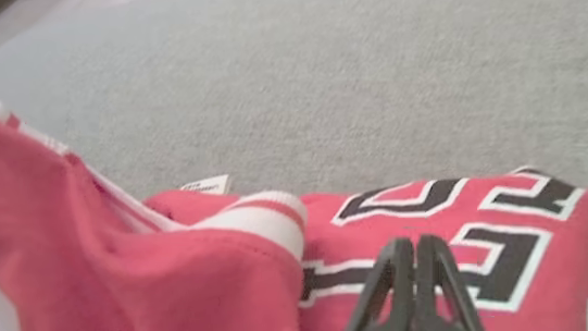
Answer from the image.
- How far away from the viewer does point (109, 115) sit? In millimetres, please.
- Roughly 325 mm
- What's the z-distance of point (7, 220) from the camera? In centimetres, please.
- Roughly 11.8 cm
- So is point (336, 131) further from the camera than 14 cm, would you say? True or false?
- True
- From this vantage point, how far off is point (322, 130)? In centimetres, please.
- Roughly 22.5 cm
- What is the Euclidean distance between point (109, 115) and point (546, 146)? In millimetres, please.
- Roughly 243 mm
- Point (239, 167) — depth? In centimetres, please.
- Roughly 23.3 cm
